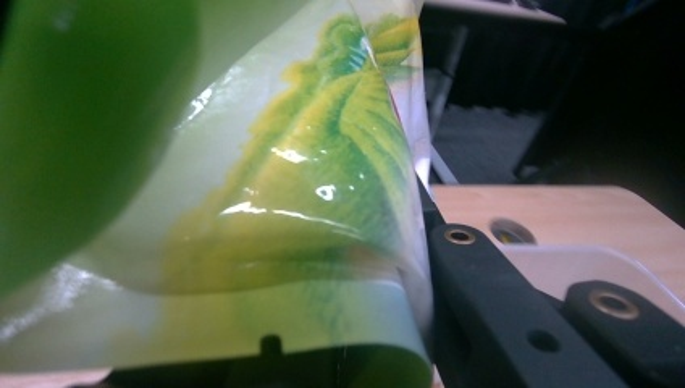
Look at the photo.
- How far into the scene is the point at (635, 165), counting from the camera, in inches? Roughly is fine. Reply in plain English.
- The point at (635, 165) is at a depth of 43 in.
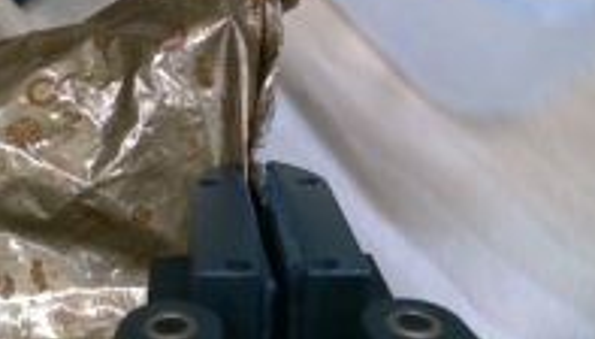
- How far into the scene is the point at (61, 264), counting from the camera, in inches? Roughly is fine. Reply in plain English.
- The point at (61, 264) is at a depth of 4 in.
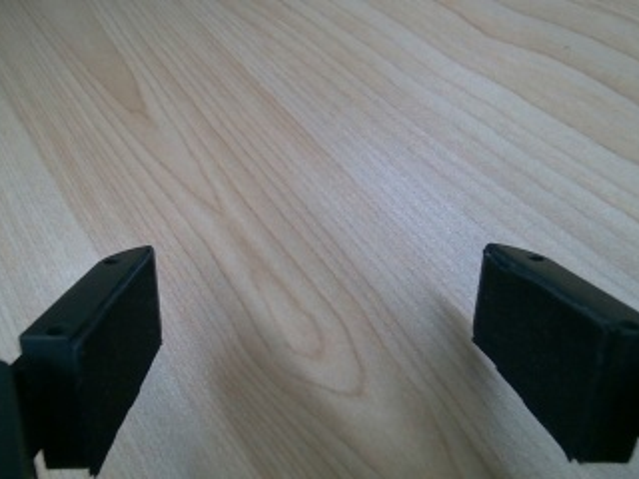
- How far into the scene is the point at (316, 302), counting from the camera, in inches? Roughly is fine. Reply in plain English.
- The point at (316, 302) is at a depth of 5 in.
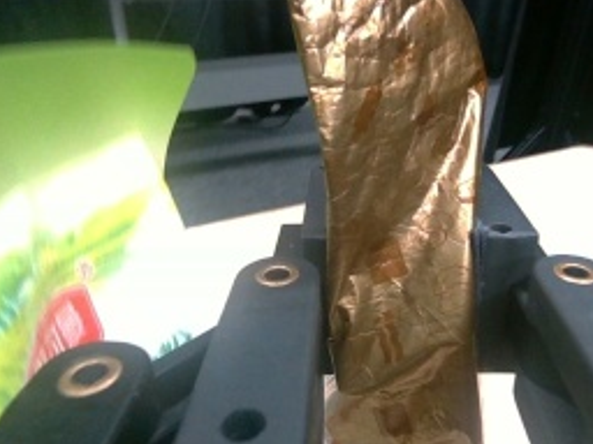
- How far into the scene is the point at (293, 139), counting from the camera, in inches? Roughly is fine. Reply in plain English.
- The point at (293, 139) is at a depth of 77 in.
